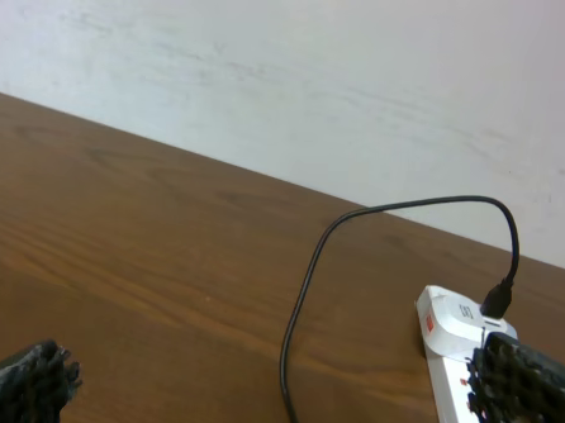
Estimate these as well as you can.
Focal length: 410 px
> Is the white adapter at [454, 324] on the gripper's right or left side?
right
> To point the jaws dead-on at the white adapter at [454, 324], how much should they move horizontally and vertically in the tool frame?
15.0 cm to the right and 13.6 cm down
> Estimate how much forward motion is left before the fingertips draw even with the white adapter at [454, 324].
19.3 cm
